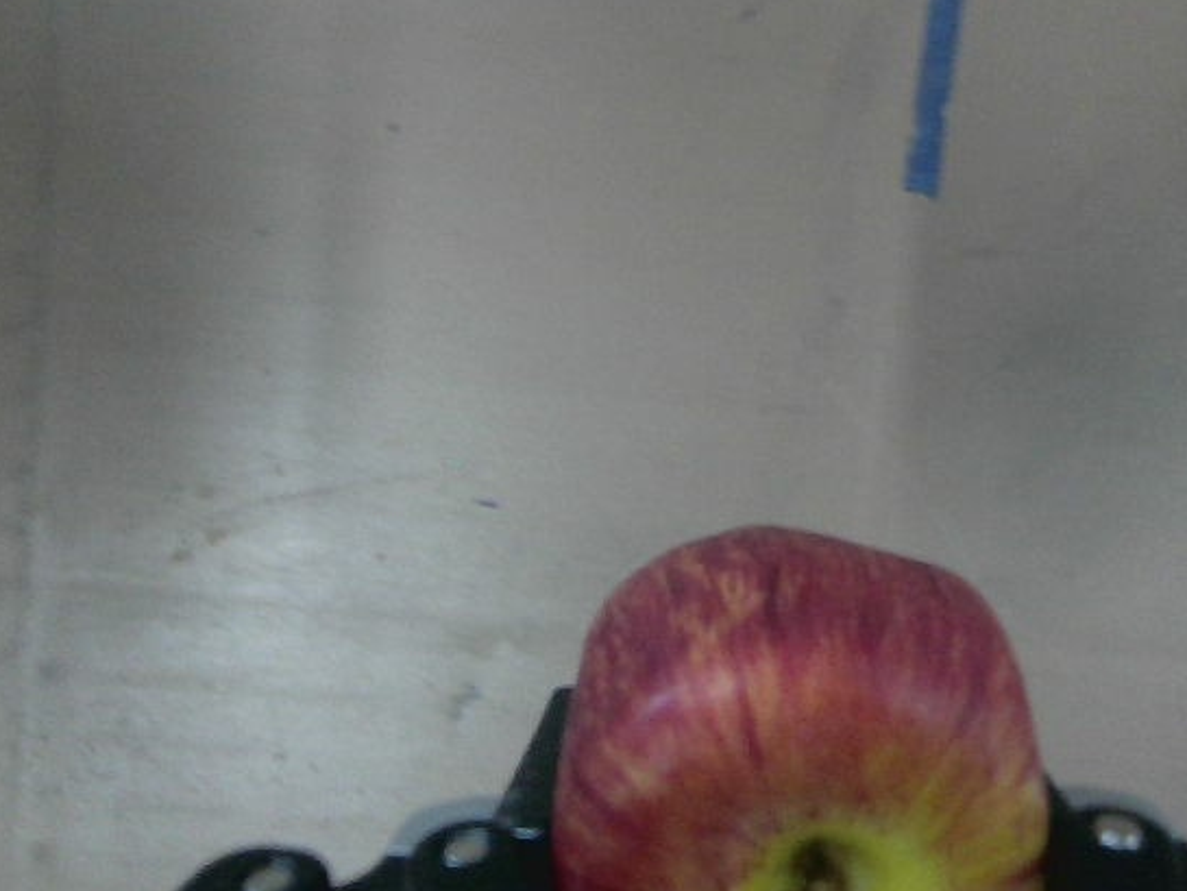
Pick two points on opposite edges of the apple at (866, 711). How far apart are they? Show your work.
Actual size ≈ 5.3 cm
Opposite edges: (569, 711), (1029, 711)
Apparent size = 1029 - 569 = 460 px
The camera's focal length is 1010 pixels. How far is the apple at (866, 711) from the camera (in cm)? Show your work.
Distance from the camera = focal length · actual size / apparent size = 1010 · 5.3 / 460 = 11.6 cm
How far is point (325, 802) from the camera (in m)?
0.31
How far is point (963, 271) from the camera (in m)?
0.29
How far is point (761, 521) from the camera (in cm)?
30.1
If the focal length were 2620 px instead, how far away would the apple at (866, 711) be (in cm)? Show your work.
Distance from the camera = focal length · actual size / apparent size = 2620 · 5.3 / 460 = 30.2 cm
